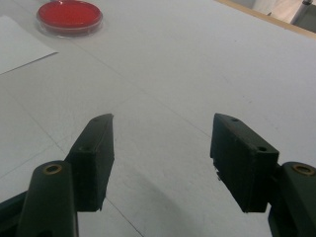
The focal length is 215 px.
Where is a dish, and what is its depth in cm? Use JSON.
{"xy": [69, 17], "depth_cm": 26.0}
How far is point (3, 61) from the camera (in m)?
0.209
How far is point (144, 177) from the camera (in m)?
0.144
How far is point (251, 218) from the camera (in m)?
0.133
